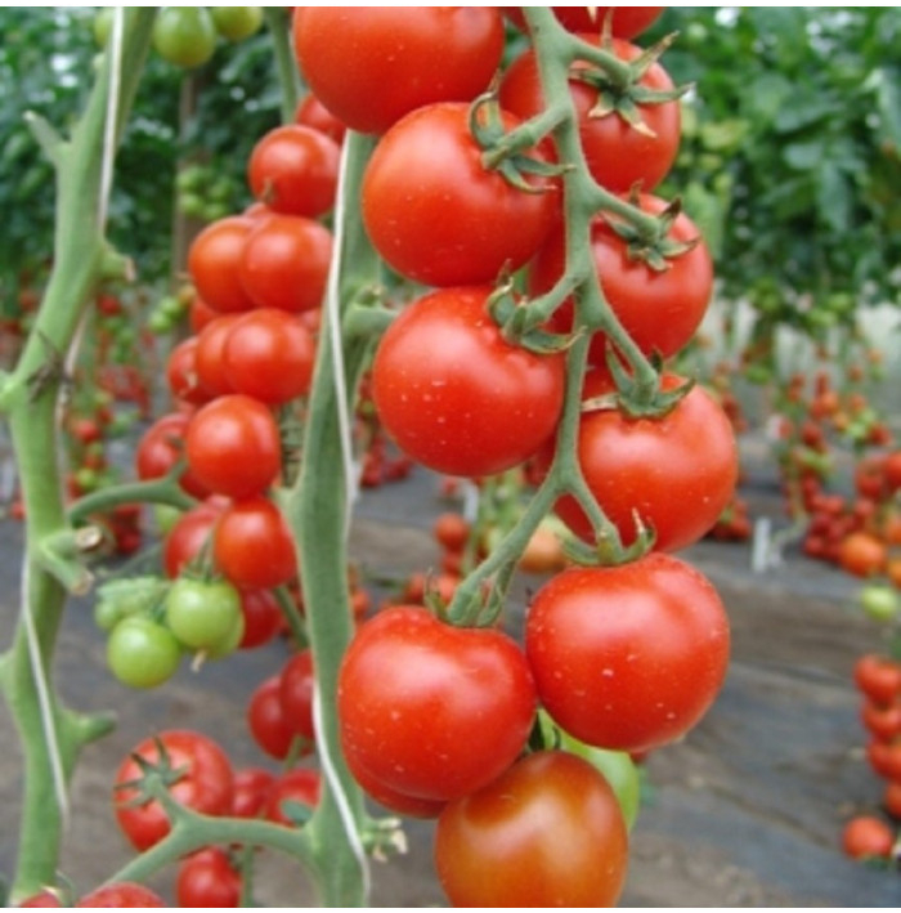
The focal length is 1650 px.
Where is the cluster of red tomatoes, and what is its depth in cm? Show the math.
Position in the image: (506, 420)
Endpoints: (493, 8), (557, 903)
Apparent size = sqrt((557 - 493)^2 + (903 - 8)^2) = 897 px
True size: about 18.5 cm
Distance = focal length * true size / apparent size = 1650 * 18.5 / 897 = 34.0 cm
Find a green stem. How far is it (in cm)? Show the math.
Position in the image: (328, 545)
Endpoints: (328, 905), (354, 133)
Apparent size = sqrt((354 - 328)^2 + (905 - 133)^2) = 772 px
True size: about 19.9 cm
Distance = focal length * true size / apparent size = 1650 * 19.9 / 772 = 42.5 cm
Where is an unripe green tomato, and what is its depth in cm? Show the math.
Position in the image: (142, 652)
Endpoints: (111, 634), (175, 671)
Apparent size = sqrt((175 - 111)^2 + (671 - 634)^2) = 74 px
True size: about 2.4 cm
Distance = focal length * true size / apparent size = 1650 * 2.4 / 74 = 53.5 cm
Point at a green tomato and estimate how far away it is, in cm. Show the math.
Position in the image: (202, 612)
Endpoints: (166, 607), (240, 617)
Apparent size = sqrt((240 - 166)^2 + (617 - 607)^2) = 75 px
True size: about 2.3 cm
Distance = focal length * true size / apparent size = 1650 * 2.3 / 75 = 50.6 cm
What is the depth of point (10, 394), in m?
0.48
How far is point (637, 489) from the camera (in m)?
0.34
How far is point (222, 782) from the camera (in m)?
0.49
